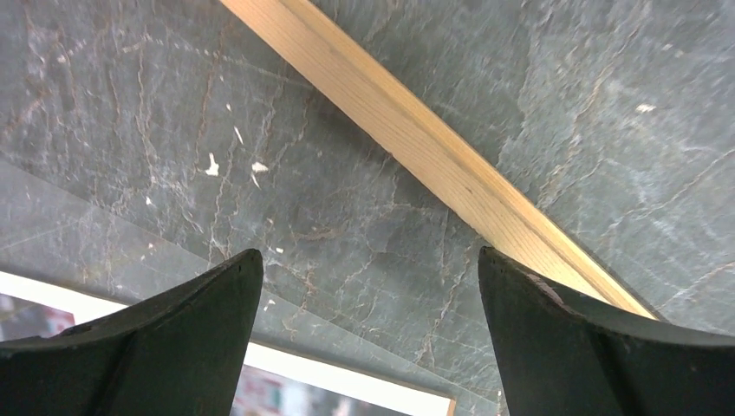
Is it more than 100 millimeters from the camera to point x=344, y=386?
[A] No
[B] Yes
[B]

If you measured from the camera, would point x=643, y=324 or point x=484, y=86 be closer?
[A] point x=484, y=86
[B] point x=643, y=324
[B]

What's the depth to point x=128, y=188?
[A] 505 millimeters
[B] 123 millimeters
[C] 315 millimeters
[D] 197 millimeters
[D]

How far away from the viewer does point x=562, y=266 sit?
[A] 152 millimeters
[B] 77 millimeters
[A]

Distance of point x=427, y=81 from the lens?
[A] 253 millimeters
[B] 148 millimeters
[B]

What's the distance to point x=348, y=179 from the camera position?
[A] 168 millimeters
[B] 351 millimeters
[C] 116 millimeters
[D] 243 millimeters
[A]

